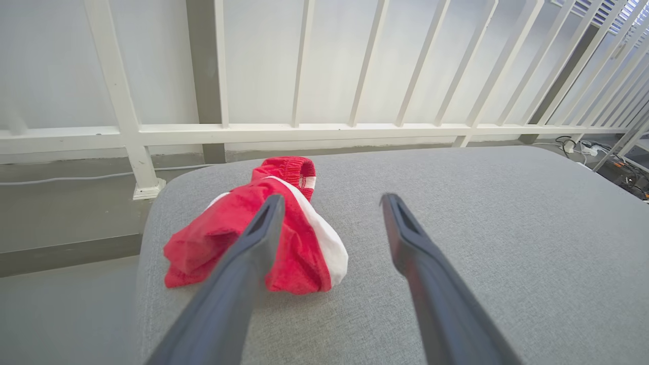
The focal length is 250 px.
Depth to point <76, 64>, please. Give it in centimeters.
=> 63.3 cm
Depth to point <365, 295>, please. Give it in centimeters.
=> 21.4 cm
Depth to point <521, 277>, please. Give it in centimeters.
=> 26.0 cm
